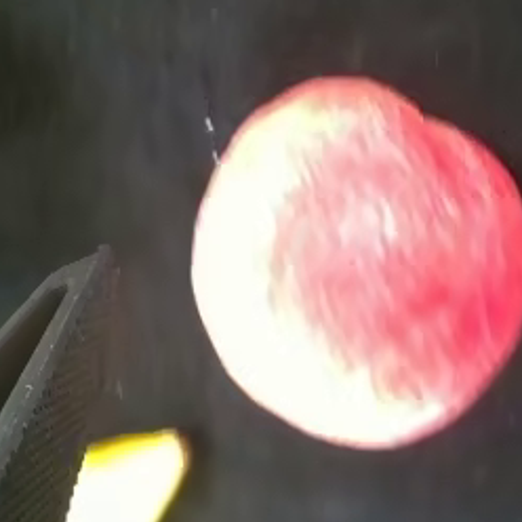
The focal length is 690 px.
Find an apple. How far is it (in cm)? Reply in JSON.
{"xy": [367, 251], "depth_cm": 10.5}
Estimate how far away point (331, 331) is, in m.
0.11
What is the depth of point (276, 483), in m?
0.20
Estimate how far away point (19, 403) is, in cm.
9.0
